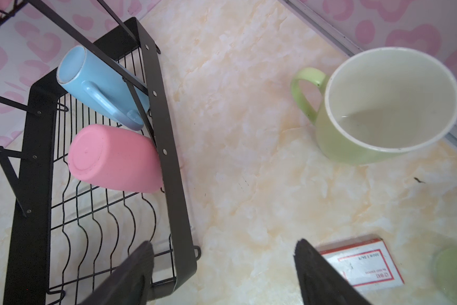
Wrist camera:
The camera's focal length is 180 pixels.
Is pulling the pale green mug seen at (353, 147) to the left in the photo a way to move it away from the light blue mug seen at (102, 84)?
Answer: no
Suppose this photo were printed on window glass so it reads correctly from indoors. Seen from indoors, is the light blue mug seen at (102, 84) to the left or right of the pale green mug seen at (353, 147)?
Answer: left
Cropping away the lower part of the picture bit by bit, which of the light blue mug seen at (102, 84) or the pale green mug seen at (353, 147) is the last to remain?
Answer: the light blue mug
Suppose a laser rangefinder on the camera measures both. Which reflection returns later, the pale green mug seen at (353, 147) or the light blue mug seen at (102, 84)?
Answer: the light blue mug
